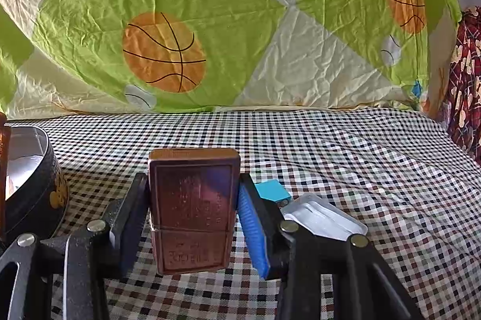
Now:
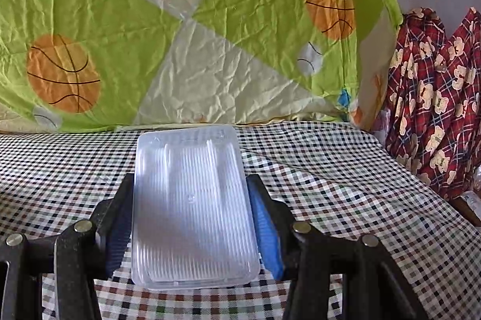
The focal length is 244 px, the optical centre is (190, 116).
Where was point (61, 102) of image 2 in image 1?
[161, 81]
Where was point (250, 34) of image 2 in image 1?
[344, 24]
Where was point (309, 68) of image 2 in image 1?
[390, 59]
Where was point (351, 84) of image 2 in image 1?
[422, 76]
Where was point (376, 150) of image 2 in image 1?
[444, 138]
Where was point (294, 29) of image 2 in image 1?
[378, 22]
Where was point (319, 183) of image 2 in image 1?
[410, 162]
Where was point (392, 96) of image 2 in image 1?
[453, 89]
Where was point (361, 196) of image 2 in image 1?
[442, 174]
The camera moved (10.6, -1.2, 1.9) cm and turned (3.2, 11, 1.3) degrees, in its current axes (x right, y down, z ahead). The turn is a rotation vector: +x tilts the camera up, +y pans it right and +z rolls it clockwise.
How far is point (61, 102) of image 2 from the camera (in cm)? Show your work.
Same point in image 1: (161, 81)
Lens distortion: too large to triangulate
Estimated depth ≈ 42.5 cm
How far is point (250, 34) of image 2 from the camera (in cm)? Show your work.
Same point in image 1: (344, 24)
Lens distortion: too large to triangulate
Estimated depth ≈ 41.7 cm
